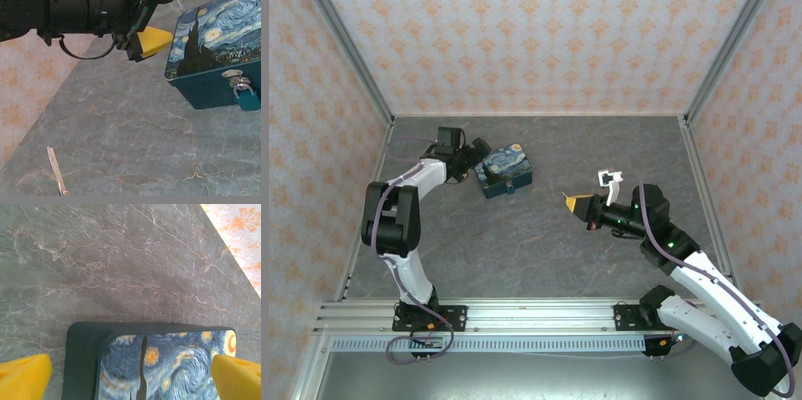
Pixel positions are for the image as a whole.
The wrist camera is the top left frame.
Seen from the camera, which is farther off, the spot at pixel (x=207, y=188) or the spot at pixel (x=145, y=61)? the spot at pixel (x=145, y=61)
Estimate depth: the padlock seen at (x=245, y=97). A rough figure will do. 412 mm
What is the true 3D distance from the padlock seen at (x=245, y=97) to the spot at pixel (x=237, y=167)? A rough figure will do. 84 mm
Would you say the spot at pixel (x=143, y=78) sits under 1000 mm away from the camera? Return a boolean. true
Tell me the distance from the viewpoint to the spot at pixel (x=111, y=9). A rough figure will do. 408 mm
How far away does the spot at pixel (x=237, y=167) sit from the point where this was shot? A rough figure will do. 392 mm
